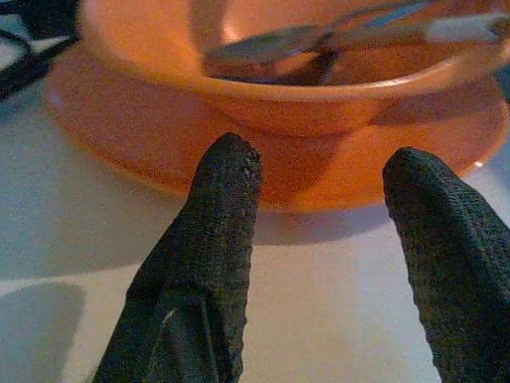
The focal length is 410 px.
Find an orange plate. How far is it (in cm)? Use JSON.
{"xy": [322, 171], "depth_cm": 16.3}
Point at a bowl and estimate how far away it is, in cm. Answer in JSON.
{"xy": [165, 4], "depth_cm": 19.7}
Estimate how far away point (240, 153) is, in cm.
9.5
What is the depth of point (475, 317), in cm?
6.3
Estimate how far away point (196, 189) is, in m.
0.08
